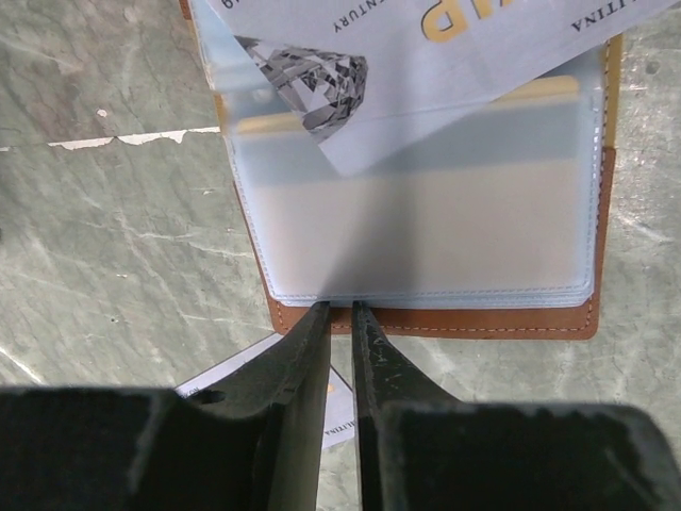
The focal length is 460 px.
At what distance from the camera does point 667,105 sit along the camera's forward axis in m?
0.108

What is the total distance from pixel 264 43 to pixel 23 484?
102 millimetres

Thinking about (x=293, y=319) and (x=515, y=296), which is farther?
(x=293, y=319)

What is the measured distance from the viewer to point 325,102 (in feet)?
0.371

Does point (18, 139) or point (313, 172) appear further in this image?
point (18, 139)

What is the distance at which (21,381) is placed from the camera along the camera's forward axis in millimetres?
217

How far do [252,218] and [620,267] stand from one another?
0.107m

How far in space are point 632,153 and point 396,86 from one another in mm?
64

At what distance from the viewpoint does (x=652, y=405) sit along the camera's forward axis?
145 mm

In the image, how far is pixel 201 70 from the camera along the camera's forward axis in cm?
13.2

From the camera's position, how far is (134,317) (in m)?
0.181

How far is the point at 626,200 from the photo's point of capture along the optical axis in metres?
0.119

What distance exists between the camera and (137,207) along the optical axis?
0.517 feet

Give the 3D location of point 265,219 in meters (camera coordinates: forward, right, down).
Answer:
(0.135, -0.022, -0.010)

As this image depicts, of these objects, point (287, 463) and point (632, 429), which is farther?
point (287, 463)

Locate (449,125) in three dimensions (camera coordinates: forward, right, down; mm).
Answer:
(109, 26, -31)

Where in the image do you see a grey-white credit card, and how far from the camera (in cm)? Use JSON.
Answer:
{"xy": [422, 75], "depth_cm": 10.5}

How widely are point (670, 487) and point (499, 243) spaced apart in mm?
95
